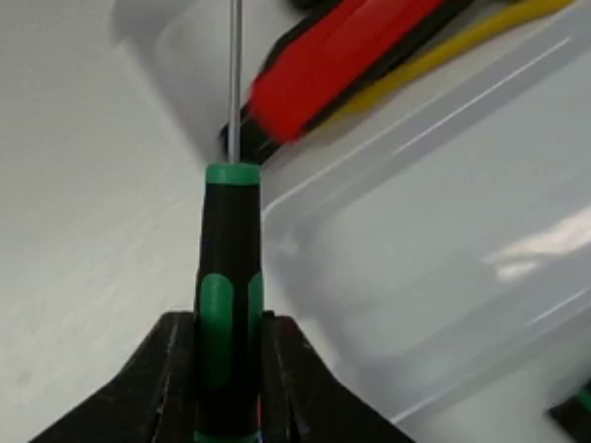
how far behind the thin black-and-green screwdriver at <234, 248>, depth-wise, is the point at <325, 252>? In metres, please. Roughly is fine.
0.15
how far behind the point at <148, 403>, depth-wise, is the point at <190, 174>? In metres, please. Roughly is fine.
0.20
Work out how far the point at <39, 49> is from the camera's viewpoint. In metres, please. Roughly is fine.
0.31
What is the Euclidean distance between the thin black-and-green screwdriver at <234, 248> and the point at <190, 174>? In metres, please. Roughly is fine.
0.17
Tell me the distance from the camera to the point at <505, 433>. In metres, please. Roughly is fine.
0.27
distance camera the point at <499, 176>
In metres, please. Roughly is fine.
0.28
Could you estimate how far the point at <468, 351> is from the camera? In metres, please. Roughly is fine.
0.27
